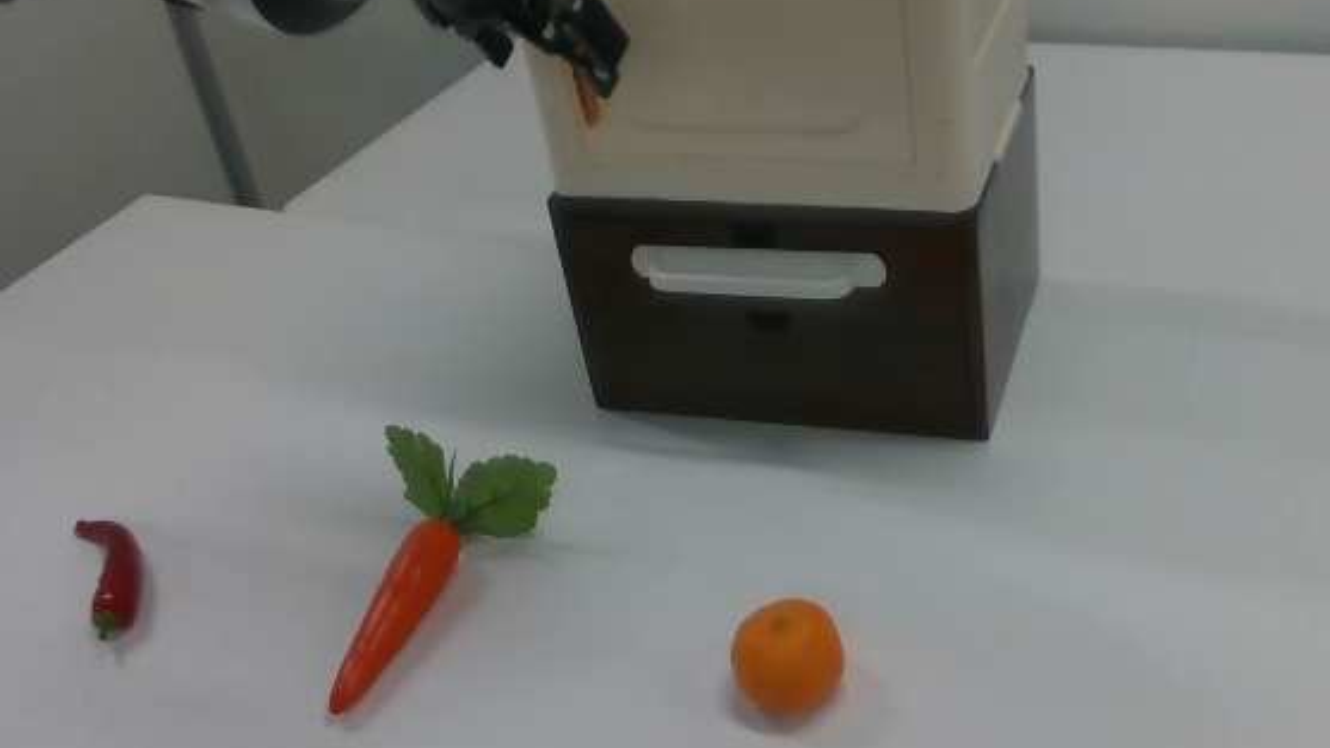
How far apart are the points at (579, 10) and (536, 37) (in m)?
0.046
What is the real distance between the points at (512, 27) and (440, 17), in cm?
8.5
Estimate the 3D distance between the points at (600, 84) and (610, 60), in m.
0.046
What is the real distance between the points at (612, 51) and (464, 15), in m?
0.100
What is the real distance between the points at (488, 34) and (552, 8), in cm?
11.4
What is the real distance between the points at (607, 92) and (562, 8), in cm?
9.8
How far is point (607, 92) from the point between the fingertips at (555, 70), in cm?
5.0
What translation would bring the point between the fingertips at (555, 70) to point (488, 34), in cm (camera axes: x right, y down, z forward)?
-4.5, -2.3, -0.9
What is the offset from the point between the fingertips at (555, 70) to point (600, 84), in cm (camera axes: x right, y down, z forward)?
3.6, 1.6, -3.4
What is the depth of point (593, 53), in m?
0.936
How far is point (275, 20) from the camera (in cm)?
74.0
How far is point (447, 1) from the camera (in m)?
0.889
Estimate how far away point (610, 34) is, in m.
0.947
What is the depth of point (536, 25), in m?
0.934
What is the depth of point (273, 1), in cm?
72.9
